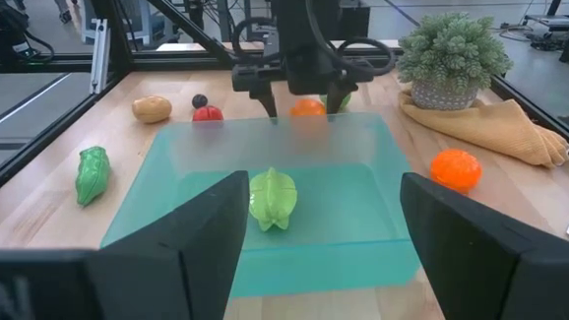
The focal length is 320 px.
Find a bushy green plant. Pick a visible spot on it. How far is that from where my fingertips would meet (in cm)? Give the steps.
Where the fingertips would meet: at (325, 195), depth: about 10.9 cm
Bushy green plant: at (454, 55), depth: about 41.1 cm
Forward = object depth - fingertip depth = 41.1 - 10.9 = 30.2 cm
Right of the fingertips: about 19.6 cm
Down from the fingertips: about -12.8 cm
Distance = sqrt(forward^2 + right^2 + down^2) = sqrt(30.2^2 + 19.6^2 + (-12.8)^2) = 38.2 cm
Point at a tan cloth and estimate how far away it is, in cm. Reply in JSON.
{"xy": [495, 126], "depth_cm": 42.6}
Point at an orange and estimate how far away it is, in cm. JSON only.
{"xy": [456, 166], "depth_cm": 35.1}
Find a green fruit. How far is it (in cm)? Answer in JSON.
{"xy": [272, 186], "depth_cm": 31.7}
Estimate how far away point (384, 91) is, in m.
0.574
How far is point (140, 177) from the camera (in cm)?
29.2
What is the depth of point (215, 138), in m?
0.372
